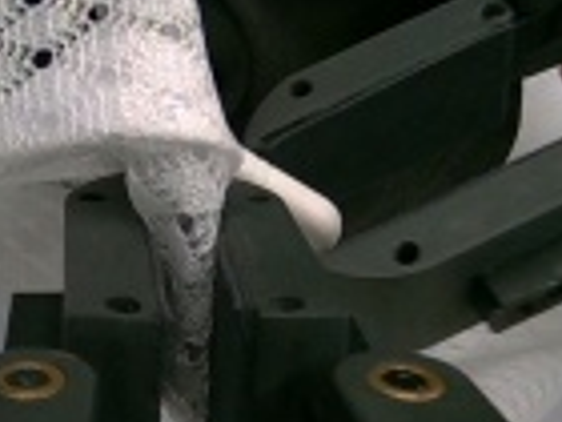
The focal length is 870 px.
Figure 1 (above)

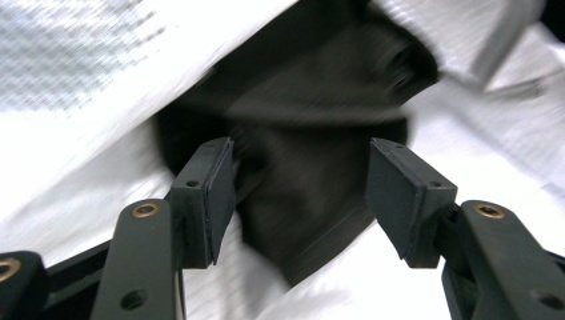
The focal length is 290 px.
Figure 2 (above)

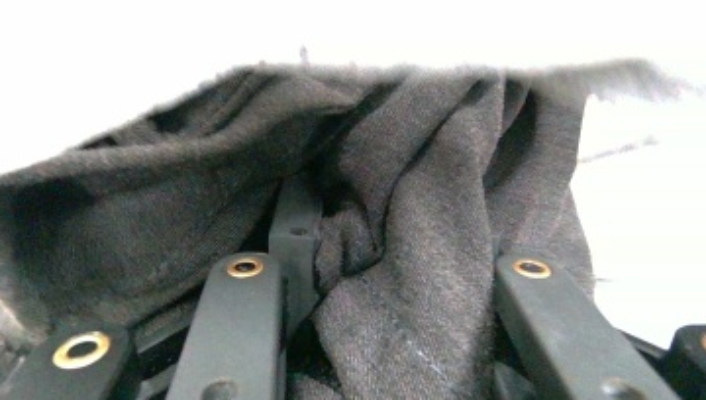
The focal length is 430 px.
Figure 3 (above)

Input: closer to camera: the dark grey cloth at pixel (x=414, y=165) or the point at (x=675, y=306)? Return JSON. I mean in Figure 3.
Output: {"answer": "dark grey cloth at pixel (x=414, y=165)"}
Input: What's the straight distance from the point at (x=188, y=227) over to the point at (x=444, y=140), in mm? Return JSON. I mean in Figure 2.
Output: {"answer_mm": 210}
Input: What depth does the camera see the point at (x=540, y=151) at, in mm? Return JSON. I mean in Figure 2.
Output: {"answer_mm": 224}
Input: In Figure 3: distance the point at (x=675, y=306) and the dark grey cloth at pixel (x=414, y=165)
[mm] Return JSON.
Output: {"answer_mm": 185}
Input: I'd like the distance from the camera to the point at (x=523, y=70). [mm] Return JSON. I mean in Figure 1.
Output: {"answer_mm": 148}
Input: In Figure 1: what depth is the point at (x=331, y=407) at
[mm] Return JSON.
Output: {"answer_mm": 74}
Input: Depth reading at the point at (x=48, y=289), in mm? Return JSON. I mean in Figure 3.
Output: {"answer_mm": 76}
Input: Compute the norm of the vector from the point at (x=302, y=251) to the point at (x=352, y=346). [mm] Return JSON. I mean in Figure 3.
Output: {"answer_mm": 19}
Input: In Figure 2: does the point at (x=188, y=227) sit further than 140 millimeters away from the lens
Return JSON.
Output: {"answer": false}
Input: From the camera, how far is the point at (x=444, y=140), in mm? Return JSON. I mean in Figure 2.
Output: {"answer_mm": 220}
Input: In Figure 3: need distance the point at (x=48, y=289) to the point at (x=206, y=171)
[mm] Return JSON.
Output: {"answer_mm": 36}
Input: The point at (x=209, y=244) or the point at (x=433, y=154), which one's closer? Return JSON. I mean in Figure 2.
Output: {"answer": "point at (x=209, y=244)"}
